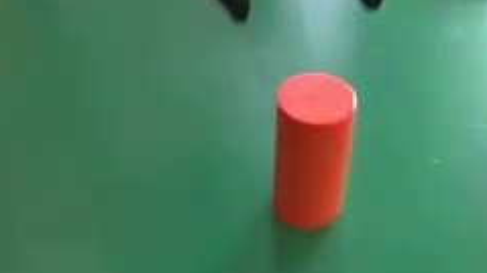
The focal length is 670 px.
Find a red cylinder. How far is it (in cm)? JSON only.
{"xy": [316, 98], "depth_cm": 24.0}
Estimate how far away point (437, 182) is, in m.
0.31
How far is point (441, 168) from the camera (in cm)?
31.2
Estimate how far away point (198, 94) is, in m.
0.33
